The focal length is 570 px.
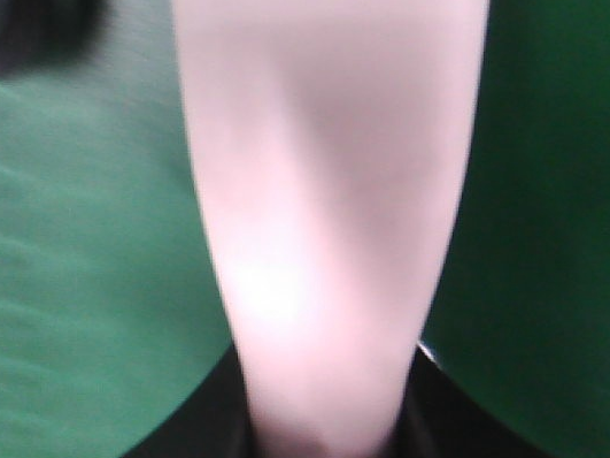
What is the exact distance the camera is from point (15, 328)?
0.180 meters

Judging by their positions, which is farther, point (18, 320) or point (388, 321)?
point (18, 320)

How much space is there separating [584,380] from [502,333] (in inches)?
1.29

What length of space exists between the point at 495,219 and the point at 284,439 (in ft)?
0.307

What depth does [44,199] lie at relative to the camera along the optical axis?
161 millimetres

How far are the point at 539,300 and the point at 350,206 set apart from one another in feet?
0.378

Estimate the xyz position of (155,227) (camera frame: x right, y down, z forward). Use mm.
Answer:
(-42, -1, 164)

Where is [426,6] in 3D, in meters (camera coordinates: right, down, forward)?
(0.015, -0.027, 0.069)

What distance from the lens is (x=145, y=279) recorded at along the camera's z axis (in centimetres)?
17.1

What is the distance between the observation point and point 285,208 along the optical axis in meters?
0.079

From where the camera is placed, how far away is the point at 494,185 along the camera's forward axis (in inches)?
5.96

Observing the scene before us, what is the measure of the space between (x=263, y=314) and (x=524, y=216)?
0.097 metres

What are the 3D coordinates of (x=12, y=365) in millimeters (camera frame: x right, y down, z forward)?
(-93, 43, 186)

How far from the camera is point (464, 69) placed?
77mm

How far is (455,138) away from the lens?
0.261ft

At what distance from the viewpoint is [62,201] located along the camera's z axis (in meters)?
0.161

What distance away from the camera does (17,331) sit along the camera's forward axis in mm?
181

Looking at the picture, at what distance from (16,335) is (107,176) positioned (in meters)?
0.064

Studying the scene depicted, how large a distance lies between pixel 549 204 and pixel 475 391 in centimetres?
6.9

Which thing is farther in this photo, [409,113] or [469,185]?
[469,185]

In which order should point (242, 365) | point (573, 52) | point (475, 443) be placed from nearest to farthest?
point (475, 443) → point (242, 365) → point (573, 52)

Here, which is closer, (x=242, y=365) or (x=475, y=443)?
(x=475, y=443)

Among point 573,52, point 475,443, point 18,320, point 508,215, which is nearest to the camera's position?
point 475,443
